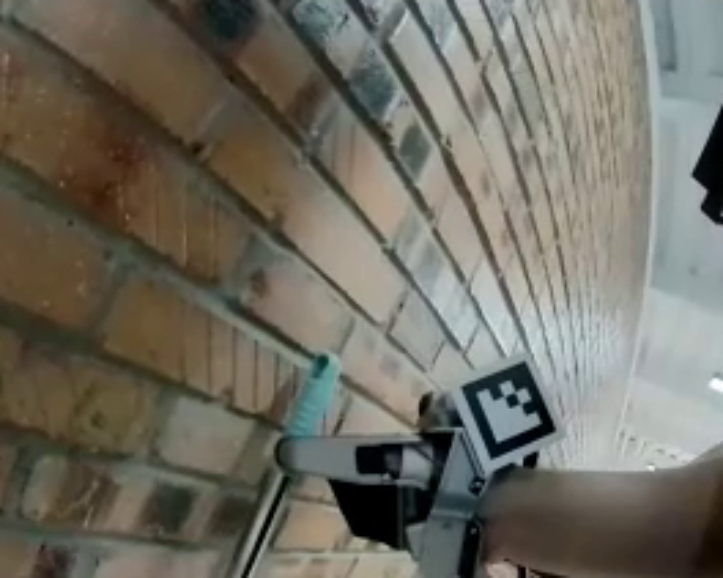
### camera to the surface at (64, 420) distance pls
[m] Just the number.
0.186

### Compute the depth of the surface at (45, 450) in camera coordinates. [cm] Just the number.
17.7

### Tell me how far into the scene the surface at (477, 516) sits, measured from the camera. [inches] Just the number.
9.7

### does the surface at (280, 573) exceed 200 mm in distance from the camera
Yes.

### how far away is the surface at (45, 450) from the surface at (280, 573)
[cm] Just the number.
29.7

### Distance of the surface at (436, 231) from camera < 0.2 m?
No.

